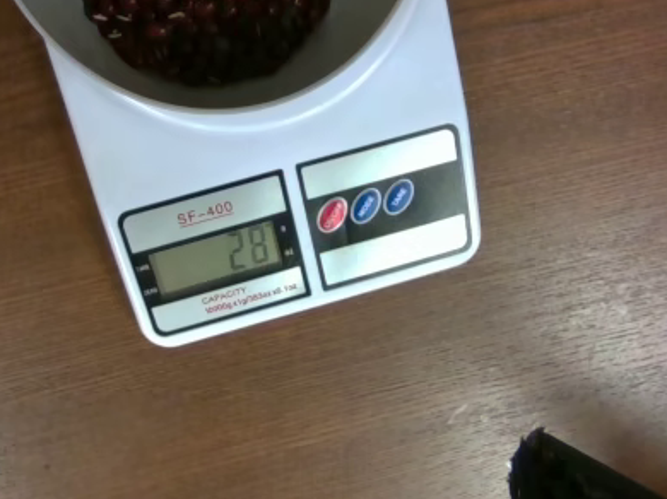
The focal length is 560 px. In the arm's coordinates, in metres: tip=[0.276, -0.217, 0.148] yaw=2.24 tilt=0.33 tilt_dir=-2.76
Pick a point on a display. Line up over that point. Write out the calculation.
Display: pixel (240, 252)
Going straight down, the gripper lands at: (227, 295)
Offset right in the image ≈ 0.005 m
Offset up in the image ≈ 0.019 m
Image right, in the arm's axes = (cos(yaw), sin(yaw)) = (cos(2.24), sin(2.24)) = (-0.620, 0.784)
Image up, in the arm's axes = (-sin(yaw), cos(yaw)) = (-0.784, -0.620)
Move = offset right × image right + offset up × image up = 0.005 × (-0.620, 0.784) + 0.019 × (-0.784, -0.620) = (-0.018, -0.008) m
Goal = tip + move = (0.276, -0.217) + (-0.018, -0.008) = (0.258, -0.225) m
Length of the move = √((-0.018)² + (-0.008)²) = 0.01970 m
Lined up already (within 0.02 m)? 0.01970 < 0.02, so yes
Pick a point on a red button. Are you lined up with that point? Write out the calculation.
Red button: pixel (336, 209)
Going straight down, the gripper lands at: (227, 295)
Offset right in the image ≈ 0.044 m
Offset up in the image ≈ 0.036 m
Image right, in the arm's axes = (cos(yaw), sin(yaw)) = (cos(2.24), sin(2.24)) = (-0.620, 0.784)
Image up, in the arm's axes = (-sin(yaw), cos(yaw)) = (-0.784, -0.620)
Move = offset right × image right + offset up × image up = 0.044 × (-0.620, 0.784) + 0.036 × (-0.784, -0.620) = (-0.056, 0.012) m
Goal = tip + move = (0.276, -0.217) + (-0.056, 0.012) = (0.220, -0.205) m
Length of the move = √((-0.056)² + 0.012²) = 0.057 m
Lined up (within 0.02 m)? 0.057 ≥ 0.02, so no
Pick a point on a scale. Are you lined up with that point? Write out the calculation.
Scale: pixel (283, 183)
Going straight down, the gripper lands at: (227, 295)
Offset right in the image ≈ 0.022 m
Offset up in the image ≈ 0.047 m
Image right, in the arm's axes = (cos(yaw), sin(yaw)) = (cos(2.24), sin(2.24)) = (-0.620, 0.784)
Image up, in the arm's axes = (-sin(yaw), cos(yaw)) = (-0.784, -0.620)
Move = offset right × image right + offset up × image up = 0.022 × (-0.620, 0.784) + 0.047 × (-0.784, -0.620) = (-0.050, -0.012) m
Goal = tip + move = (0.276, -0.217) + (-0.050, -0.012) = (0.226, -0.229) m
Length of the move = √((-0.050)² + (-0.012)²) = 0.051 m
Lined up (within 0.02 m)? 0.051 ≥ 0.02, so no
